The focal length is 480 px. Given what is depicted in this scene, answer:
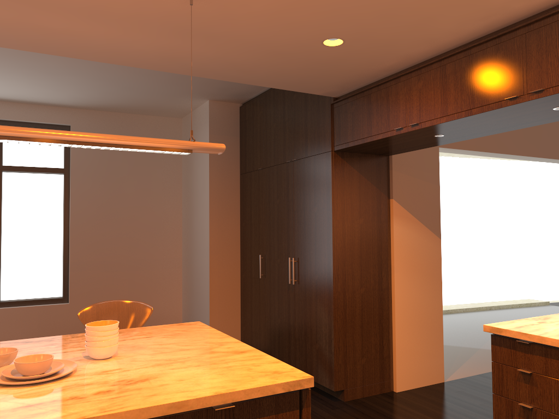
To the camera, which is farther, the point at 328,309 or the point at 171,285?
the point at 171,285

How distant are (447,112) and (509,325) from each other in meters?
1.33

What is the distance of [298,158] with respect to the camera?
15.2ft

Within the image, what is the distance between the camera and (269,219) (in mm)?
5143

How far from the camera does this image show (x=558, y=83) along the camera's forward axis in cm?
243

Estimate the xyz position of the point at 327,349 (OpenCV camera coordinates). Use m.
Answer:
(0.41, 1.21, 4.15)

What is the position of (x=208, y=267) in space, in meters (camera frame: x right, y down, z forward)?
(-0.82, 0.68, 5.63)

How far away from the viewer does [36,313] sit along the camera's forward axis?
5738mm

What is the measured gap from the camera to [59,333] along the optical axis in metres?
5.84

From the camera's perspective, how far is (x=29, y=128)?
1.95 m

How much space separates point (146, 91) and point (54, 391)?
4193 millimetres

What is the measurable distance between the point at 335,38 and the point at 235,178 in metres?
3.14

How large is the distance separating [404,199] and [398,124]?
1184 mm

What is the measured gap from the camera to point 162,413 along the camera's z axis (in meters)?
1.53

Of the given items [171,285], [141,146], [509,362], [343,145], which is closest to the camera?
[141,146]

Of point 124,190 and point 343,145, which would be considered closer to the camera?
point 343,145

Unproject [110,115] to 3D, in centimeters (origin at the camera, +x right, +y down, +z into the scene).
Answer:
(-217, -121, 621)

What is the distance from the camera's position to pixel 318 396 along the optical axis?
423cm

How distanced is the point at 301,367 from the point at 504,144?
3.16 metres

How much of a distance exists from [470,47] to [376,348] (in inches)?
103

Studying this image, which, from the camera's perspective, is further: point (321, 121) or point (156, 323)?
point (156, 323)

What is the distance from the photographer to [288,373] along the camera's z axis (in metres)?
1.84

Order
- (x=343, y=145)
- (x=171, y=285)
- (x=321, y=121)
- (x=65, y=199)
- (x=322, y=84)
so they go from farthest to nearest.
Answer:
(x=171, y=285)
(x=65, y=199)
(x=321, y=121)
(x=343, y=145)
(x=322, y=84)
